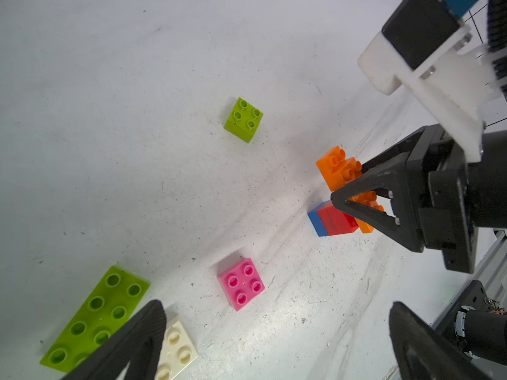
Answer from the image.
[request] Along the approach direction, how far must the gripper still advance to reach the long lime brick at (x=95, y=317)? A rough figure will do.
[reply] ~3 centimeters.
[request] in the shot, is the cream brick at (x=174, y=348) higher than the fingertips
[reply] No.
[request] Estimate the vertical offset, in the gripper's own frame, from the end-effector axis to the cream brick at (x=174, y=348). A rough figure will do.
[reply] Down: 8 centimeters.
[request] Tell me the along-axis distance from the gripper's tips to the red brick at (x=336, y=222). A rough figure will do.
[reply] ~13 centimeters.
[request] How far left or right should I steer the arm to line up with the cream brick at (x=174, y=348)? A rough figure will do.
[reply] Left: 8 centimeters.
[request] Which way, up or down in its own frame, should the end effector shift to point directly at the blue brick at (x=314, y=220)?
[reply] Down.
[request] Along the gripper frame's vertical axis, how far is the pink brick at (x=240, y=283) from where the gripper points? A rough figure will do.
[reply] Down: 7 centimeters.
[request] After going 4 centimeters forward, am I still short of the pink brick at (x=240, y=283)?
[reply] Yes.
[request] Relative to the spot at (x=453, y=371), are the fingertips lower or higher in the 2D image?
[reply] Higher.
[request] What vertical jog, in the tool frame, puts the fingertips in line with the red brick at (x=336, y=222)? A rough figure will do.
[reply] Down: 4 centimeters.
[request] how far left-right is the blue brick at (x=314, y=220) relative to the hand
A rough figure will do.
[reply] Right: 4 centimeters.
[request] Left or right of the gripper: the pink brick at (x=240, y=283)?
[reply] Left.
